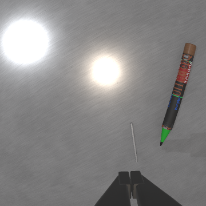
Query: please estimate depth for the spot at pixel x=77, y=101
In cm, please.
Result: Depth: 22.0 centimetres.
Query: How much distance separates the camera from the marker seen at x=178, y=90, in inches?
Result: Approximately 8.1 inches.
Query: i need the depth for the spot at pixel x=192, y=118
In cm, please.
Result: Estimated at 23.2 centimetres.
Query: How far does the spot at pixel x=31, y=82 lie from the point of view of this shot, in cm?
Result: Its depth is about 21.2 centimetres.
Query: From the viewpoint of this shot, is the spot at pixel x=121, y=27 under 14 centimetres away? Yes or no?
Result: no
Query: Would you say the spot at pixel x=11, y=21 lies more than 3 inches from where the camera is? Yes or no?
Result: yes
